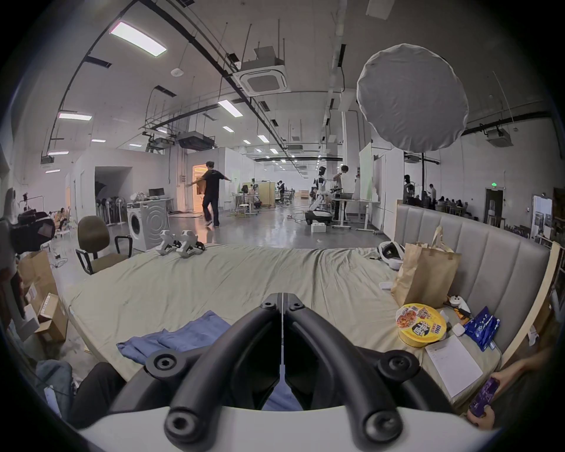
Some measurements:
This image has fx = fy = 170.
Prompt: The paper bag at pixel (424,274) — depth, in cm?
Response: Roughly 43.3 cm from the viewpoint.

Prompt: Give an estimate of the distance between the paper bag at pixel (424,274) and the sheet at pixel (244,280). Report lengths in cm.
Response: I get 75.4 cm.

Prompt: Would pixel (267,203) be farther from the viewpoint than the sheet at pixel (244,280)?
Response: Yes.

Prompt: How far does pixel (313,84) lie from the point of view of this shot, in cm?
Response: Depth: 462.1 cm.

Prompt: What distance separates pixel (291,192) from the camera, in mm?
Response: The depth is 7091 mm.

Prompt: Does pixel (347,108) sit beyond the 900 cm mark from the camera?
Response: No.

